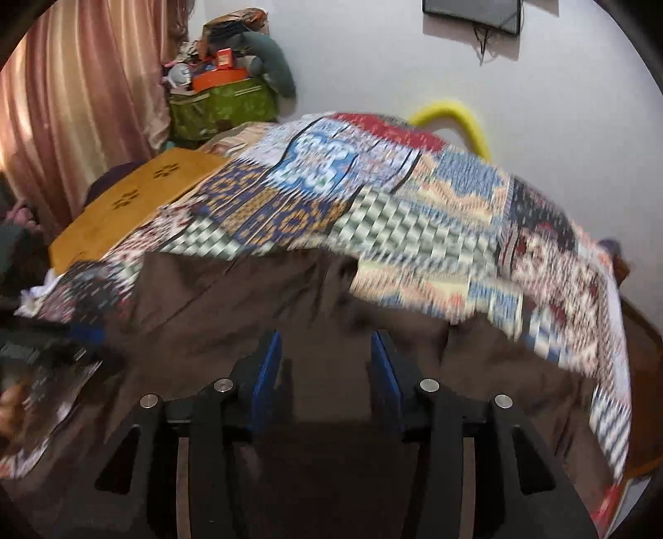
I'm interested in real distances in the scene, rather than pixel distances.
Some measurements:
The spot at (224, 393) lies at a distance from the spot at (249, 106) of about 147.4 cm.
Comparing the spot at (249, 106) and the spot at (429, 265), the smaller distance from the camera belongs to the spot at (429, 265).
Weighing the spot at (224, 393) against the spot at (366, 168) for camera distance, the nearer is the spot at (224, 393).
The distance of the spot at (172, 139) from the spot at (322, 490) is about 182.4 cm.
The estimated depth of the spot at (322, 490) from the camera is 9.8 cm.
